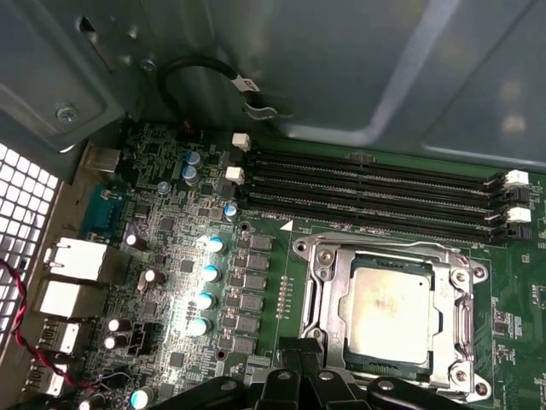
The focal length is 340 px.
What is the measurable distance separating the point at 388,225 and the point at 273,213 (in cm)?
6.3

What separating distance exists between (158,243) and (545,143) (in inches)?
8.19

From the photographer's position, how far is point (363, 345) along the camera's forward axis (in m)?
0.16

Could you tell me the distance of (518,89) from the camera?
137 millimetres

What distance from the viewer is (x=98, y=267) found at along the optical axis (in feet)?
0.50

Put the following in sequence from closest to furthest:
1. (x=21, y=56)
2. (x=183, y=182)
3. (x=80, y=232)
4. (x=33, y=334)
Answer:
1. (x=21, y=56)
2. (x=33, y=334)
3. (x=80, y=232)
4. (x=183, y=182)

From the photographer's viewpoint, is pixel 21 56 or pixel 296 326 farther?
pixel 296 326

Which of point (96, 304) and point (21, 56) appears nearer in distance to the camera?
point (21, 56)

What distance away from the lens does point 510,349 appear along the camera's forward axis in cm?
16.6

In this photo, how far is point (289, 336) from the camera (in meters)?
0.17

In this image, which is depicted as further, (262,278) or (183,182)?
(183,182)

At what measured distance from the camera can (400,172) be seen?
7.49 inches

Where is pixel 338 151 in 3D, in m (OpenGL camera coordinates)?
(0.039, 0.034, -0.198)

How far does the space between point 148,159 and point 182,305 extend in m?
0.09

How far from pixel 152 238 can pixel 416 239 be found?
14.3 cm

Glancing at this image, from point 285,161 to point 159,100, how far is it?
0.246 ft

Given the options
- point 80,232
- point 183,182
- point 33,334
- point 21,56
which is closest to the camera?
point 21,56

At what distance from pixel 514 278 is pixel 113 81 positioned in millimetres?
216

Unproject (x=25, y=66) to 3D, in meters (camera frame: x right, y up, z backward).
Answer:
(-0.080, 0.047, -0.108)

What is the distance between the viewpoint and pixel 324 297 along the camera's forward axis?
0.554ft

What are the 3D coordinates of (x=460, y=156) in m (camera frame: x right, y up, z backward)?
(0.107, 0.030, -0.191)

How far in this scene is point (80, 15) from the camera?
114mm

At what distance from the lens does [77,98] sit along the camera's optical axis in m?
0.13
